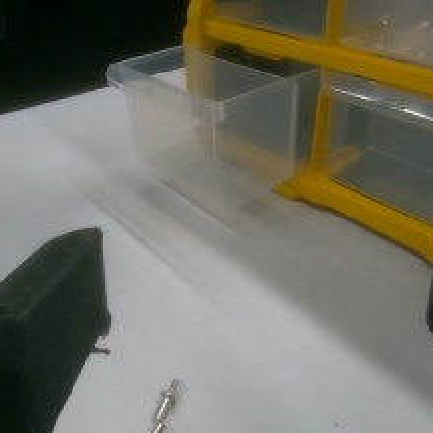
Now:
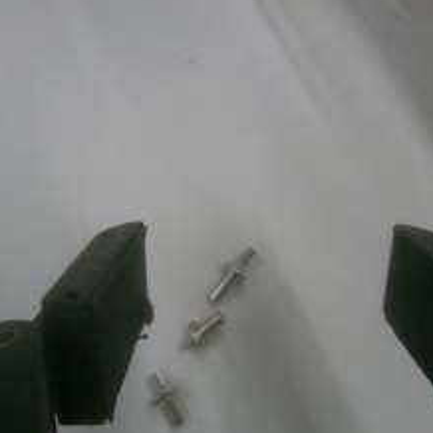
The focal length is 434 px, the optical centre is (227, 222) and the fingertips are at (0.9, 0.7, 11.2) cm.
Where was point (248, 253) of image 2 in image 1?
[174, 382]
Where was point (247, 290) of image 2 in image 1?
[179, 410]
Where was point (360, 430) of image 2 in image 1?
out of view
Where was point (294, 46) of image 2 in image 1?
[184, 267]
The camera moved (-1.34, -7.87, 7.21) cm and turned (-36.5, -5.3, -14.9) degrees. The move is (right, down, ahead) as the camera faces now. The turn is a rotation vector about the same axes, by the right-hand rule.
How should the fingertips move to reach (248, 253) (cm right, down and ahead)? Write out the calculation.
Same point in image 1: (174, 382)
Lens distortion: small
Corrected for the turn = (174, 382) rotated by (36.5, 5.3, 14.9) degrees = (214, 85)
Shift in y = 85 - 253 = -168 px
Pixels from centre = 85 - 222 = -137 px
Depth = (focal length * move down - pixels from centre * move ahead) / shift = (434 * (-7.87) - (-137) * 7.21) / (-168) = (-3415.58 - (-987.77)) / (-168) = -2427.81 / (-168) = 14.5 cm
Right of the camera = (x - centre x) * depth / focal length = (248 - 227) * 14.5 / 434 = 0.7 cm
Down from the camera = (y - centre y) * depth / focal length = (253 - 222) * 14.5 / 434 = 1.0 cm
From the fingertips = (right, down, depth) - fingertips = (0.7, 1.0, 14.5) - (0.9, 0.7, 11.2) = (-0.2, 0.3, 3.3) cm
Between the fingers? no
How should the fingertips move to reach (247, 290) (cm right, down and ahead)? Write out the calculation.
Same point in image 1: (179, 410)
Lens distortion: small
Corrected for the turn = (179, 410) rotated by (36.5, 5.3, 14.9) degrees = (213, 111)
Shift in y = 111 - 290 = -179 px
Pixels from centre = 111 - 222 = -111 px
Depth = (focal length * move down - pixels from centre * move ahead) / shift = (434 * (-7.87) - (-111) * 7.21) / (-179) = (-3415.58 - (-800.31)) / (-179) = -2615.27 / (-179) = 14.6 cm
Right of the camera = (x - centre x) * depth / focal length = (247 - 227) * 14.6 / 434 = 0.7 cm
Down from the camera = (y - centre y) * depth / focal length = (290 - 222) * 14.6 / 434 = 2.3 cm
From the fingertips = (right, down, depth) - fingertips = (0.7, 2.3, 14.6) - (0.9, 0.7, 11.2) = (-0.2, 1.6, 3.4) cm
Between the fingers? no
